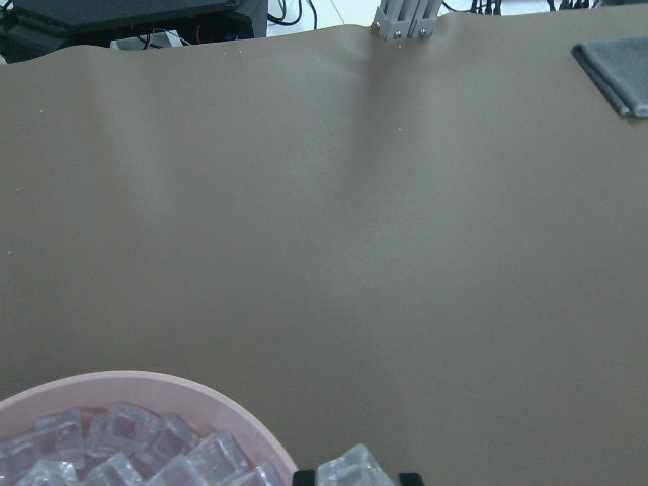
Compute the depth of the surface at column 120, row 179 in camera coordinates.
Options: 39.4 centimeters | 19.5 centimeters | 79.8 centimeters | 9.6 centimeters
39.4 centimeters
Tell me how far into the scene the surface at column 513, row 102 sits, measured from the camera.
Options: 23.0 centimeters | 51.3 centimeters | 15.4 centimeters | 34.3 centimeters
51.3 centimeters
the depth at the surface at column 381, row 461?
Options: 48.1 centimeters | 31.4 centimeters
31.4 centimeters
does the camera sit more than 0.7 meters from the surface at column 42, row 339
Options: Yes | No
No
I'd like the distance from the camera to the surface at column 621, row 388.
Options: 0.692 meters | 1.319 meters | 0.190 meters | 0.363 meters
0.363 meters
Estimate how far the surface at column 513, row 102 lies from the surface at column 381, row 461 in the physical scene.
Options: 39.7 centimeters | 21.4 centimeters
39.7 centimeters
